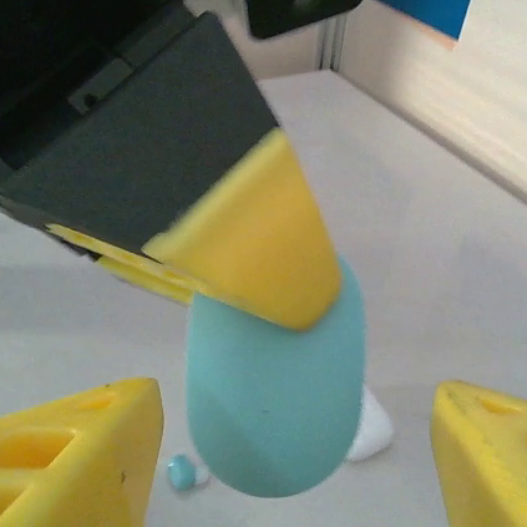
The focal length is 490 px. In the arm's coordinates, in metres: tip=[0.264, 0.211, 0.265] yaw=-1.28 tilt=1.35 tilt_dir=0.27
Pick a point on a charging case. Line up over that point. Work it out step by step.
Charging case: pixel (274, 408)
Where the gripper would land: (290, 437)
Error right in the picture ~ -0.004 m
Error up in the picture ~ 0.004 m
Picture right, in the arm's axes = (cos(yaw), sin(yaw)) = (cos(-1.28), sin(-1.28)) = (0.287, -0.958)
Picture up, in the arm's axes = (-sin(yaw), cos(yaw)) = (0.958, 0.287)
Move = error right * picture right + error up * picture up = -0.004 * (0.287, -0.958) + 0.004 * (0.958, 0.287) = (0.003, 0.005) m
Goal = tip + move = (0.264, 0.211) + (0.003, 0.005) = (0.267, 0.216) m
Distance to move = sqrt(0.003**2 + 0.005**2) = 0.006 m
Already lined up (within 0.02 m)? 0.006 < 0.02, so yes
